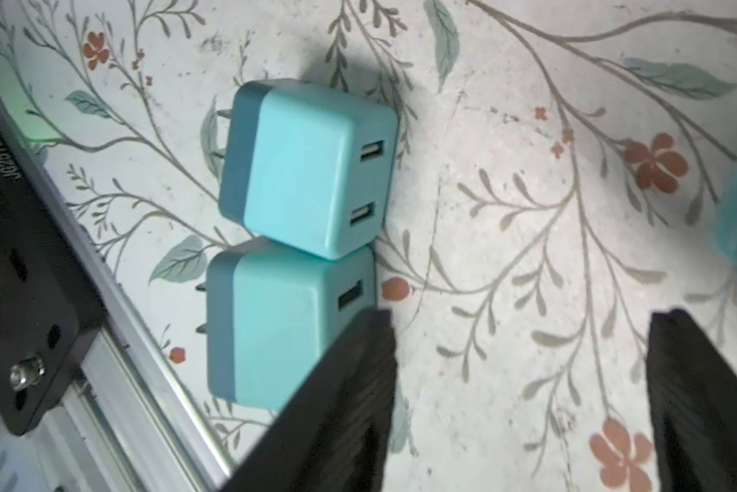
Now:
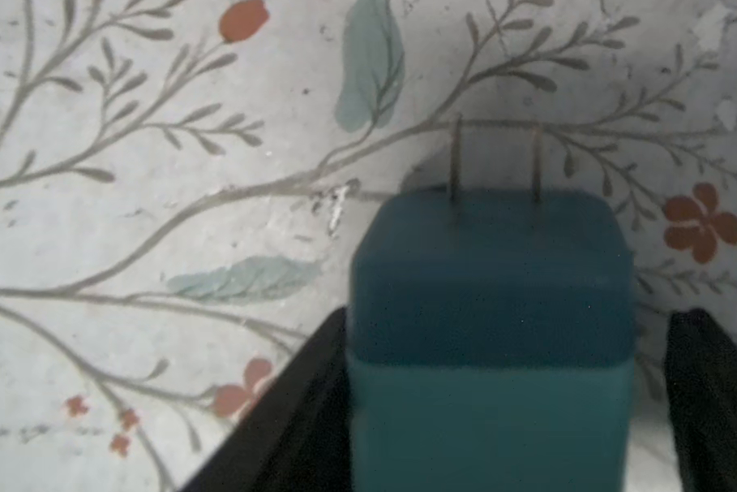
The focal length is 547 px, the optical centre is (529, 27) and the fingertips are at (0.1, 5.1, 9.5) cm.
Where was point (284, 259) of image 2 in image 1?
[709, 74]
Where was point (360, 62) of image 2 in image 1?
out of view
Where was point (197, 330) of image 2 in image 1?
[632, 98]
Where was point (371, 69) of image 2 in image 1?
out of view
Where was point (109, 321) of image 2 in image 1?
[580, 69]
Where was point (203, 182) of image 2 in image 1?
[671, 1]
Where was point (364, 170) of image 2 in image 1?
out of view
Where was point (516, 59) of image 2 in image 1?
out of view
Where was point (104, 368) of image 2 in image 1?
[566, 97]
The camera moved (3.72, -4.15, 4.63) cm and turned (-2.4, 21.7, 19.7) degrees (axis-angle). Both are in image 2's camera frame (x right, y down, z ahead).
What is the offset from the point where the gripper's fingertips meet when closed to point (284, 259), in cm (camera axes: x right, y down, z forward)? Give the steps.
In image 1: (709, 74)
Lens distortion: small
Without the rotation = (709, 74) rotated by (2.4, -21.7, -19.7) degrees = (501, 24)
Disparity in y = 24 − 259 = -235 px
Pixels from centre = 24 − 27 = -3 px
Depth = (focal length × move down − pixels from centre × move ahead) / disparity = (547 × (-4.15) − (-3) × 4.63) / (-235) = (-2270.05 − (-13.89)) / (-235) = -2256.16 / (-235) = 9.6 cm
Right of the camera ≈ -4.3 cm
Down from the camera ≈ 3.8 cm
From the fingertips = (right, down, depth) − fingertips = (-4.3, 3.8, 9.6) − (0.1, 5.1, 9.5) = (-4.4, -1.3, 0.1) cm
Between the fingers? maybe
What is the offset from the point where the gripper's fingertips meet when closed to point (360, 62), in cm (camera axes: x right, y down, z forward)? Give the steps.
In image 1: out of view, so can't triangulate
Depth by eye ≈ 9.9 cm
Right of the camera = (x − centre x) × depth / focal length = (360 − 529) × 9.9 / 547 = -3.1 cm
Down from the camera = (y − centre y) × depth / focal length = (62 − 27) × 9.9 / 547 = 0.6 cm
From the fingertips = (right, down, depth) − fingertips = (-3.1, 0.6, 9.9) − (0.1, 5.1, 9.5) = (-3.2, -4.5, 0.4) cm
Between the fingers? no
